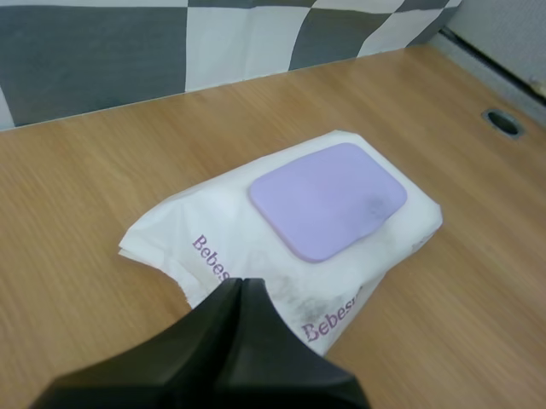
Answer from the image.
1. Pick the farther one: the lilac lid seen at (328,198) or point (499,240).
point (499,240)
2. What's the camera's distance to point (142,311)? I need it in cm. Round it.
approx. 21 centimetres
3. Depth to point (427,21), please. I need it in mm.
approx. 573 millimetres
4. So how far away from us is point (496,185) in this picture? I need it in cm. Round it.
approx. 43 centimetres
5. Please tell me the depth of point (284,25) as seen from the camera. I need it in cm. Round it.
approx. 38 centimetres
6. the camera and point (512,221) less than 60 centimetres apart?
yes
